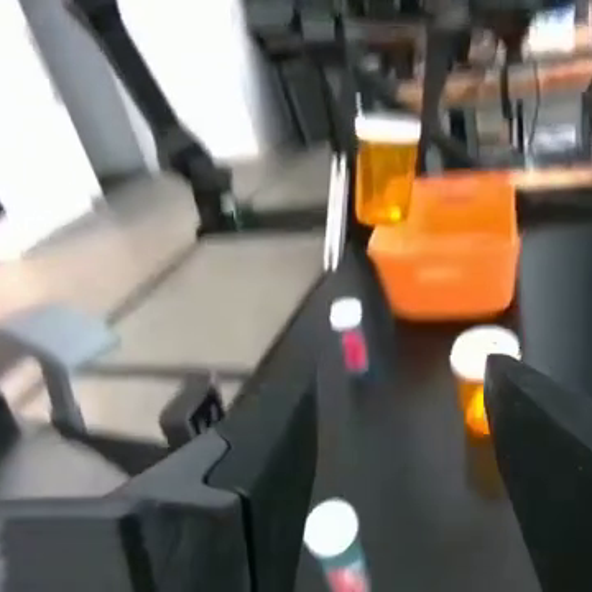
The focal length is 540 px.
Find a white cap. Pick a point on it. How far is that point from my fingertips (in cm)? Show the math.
Where the fingertips would meet: at (411, 387), depth ~ 10.9 cm
White cap: at (329, 531), depth ~ 25.9 cm
Ahead = object depth - fingertip depth = 25.9 - 10.9 = 15.0 cm
Right of the fingertips ~ -2.5 cm
Down from the fingertips ~ 9.7 cm
Total distance = sqrt(ahead**2 + right**2 + down**2) = sqrt(15.0**2 + (-2.5)**2 + 9.7**2) = 18.0 cm
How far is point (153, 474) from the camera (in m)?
0.063
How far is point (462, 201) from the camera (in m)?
0.592
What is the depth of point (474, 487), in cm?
31.4
